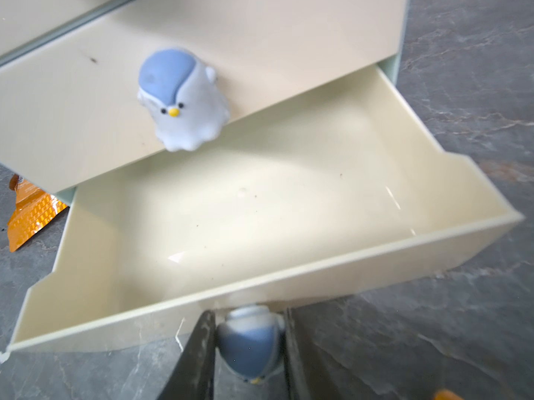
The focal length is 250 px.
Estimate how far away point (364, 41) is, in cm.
9.7
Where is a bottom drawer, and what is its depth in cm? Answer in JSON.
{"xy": [324, 203], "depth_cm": 13.4}
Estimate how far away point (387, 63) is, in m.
0.112
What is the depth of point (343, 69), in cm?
10.4
